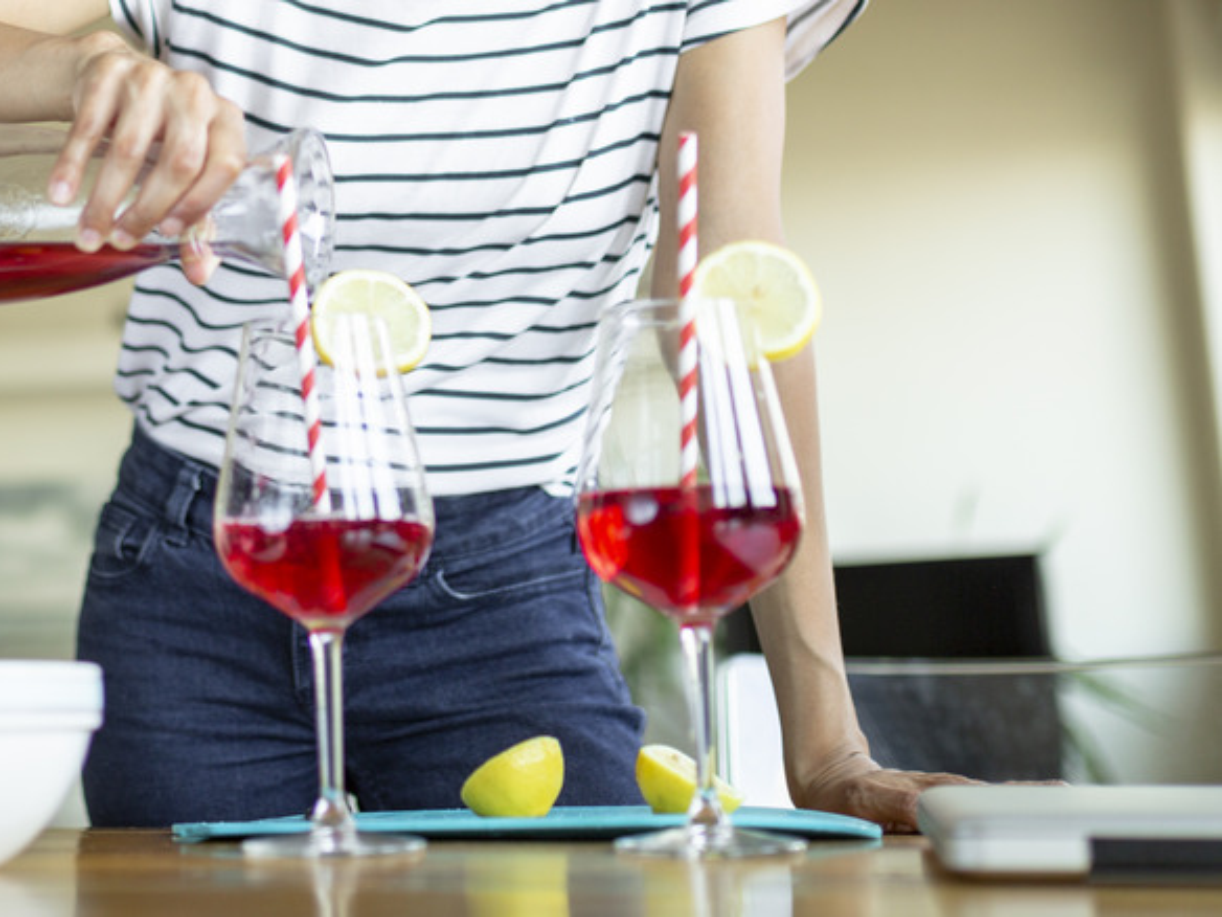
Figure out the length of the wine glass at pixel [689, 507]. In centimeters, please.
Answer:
23.3
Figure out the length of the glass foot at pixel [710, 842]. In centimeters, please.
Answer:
7.8
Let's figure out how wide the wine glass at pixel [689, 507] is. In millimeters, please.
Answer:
93
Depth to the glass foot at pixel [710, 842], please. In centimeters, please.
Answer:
100.7
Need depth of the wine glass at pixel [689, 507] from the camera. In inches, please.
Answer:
40.8
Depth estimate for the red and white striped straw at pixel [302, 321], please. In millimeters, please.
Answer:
1074
